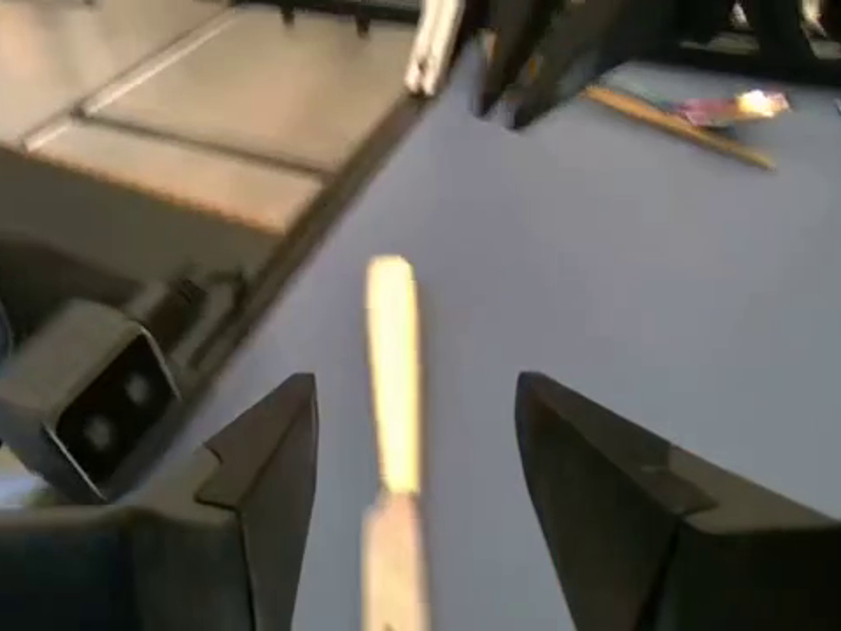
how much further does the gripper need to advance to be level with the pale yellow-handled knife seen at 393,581 ~0.036 m.
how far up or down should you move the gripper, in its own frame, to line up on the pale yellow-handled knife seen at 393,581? Down: 0.079 m.
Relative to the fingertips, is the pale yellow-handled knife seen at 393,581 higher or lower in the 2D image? Lower.
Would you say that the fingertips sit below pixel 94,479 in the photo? No.
